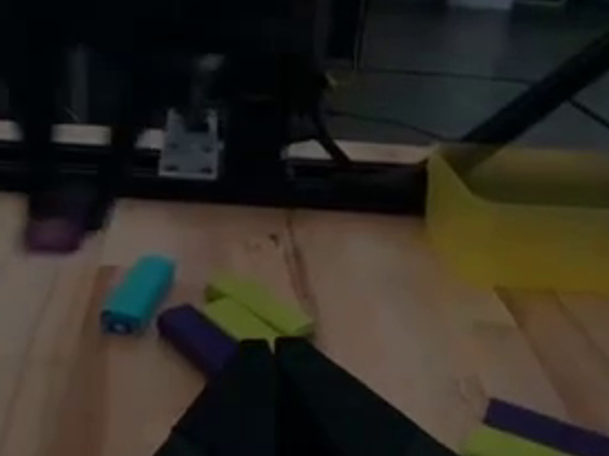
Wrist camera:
What depth does the camera see the surface at x=40, y=311 at? A rough figure will do. Spell it out. Four hundred twenty millimetres
please estimate depth for the surface at x=424, y=277
A rough figure will do. Spell it out. Five hundred twenty-four millimetres
Give me the depth of the surface at x=291, y=277. A rough figure will do. Spell it out. Four hundred ninety-nine millimetres
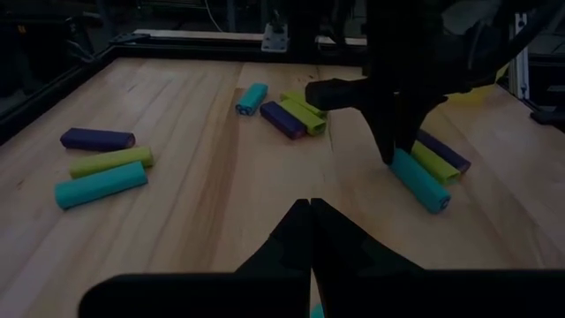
What depth does the camera see the surface at x=529, y=248 at? A rough figure will do. Spell it out. Two hundred forty-five millimetres
please estimate depth for the surface at x=25, y=277
A rough figure will do. Spell it out. Two hundred seven millimetres
Give me the depth of the surface at x=410, y=203. A rough figure will do. Spell it out. Two hundred eighty millimetres
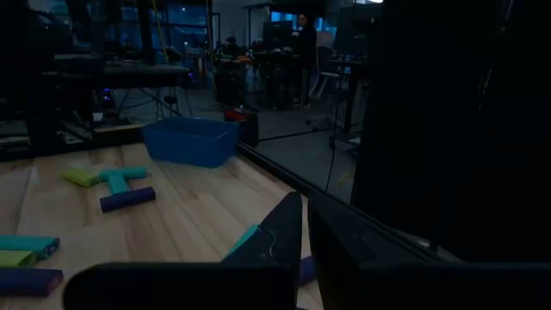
What depth does the camera see the surface at x=228, y=71 at? A rough figure will do. Spell it out. Five thousand eighty-nine millimetres
please estimate depth for the surface at x=34, y=158
A rough figure will do. Spell it out. Five hundred eighty-three millimetres
Give me the depth of the surface at x=243, y=201. A rough figure will do. Spell it out. Four hundred sixty-four millimetres
